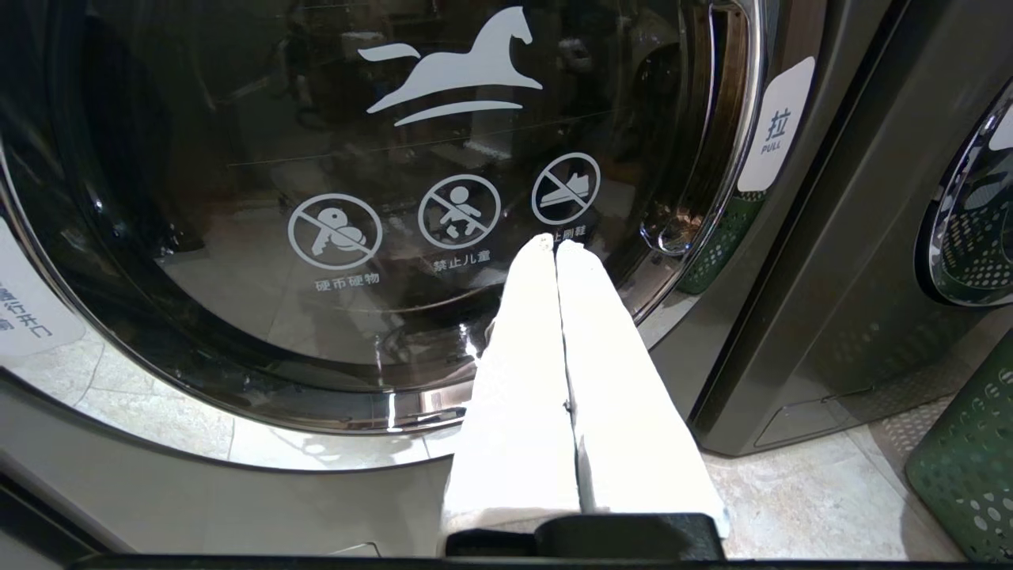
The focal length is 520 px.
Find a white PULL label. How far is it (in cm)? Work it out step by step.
Location: (786, 96)
Opposite edges: (757, 191), (794, 66)
Size in pixels = √((794 - 757)² + (191 - 66)²) = 130 px
Real size ≈ 9.3 cm
Distance = focal length · real size / size in pixels = 520 · 9.3 / 130 = 37.2 cm
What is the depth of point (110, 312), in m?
0.279
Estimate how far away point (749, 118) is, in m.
0.349
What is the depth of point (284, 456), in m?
0.404
